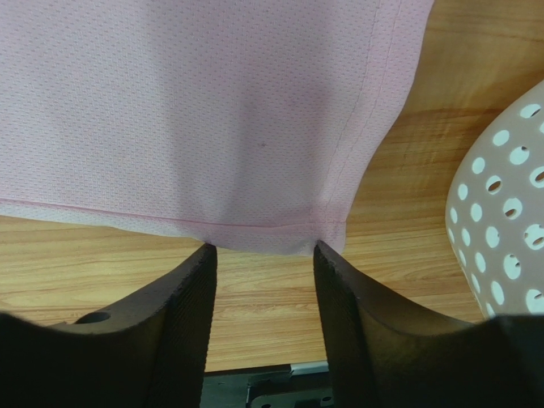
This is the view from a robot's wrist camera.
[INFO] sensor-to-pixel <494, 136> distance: 12.3 cm.
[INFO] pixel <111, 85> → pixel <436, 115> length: 11.1 cm.
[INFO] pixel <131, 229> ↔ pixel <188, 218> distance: 2.2 cm.
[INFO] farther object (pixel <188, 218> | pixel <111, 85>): Pixel <188, 218>.
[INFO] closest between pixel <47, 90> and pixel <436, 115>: Pixel <47, 90>.
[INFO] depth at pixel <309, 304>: 19.1 cm.
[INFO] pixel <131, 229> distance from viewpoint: 13.7 cm.
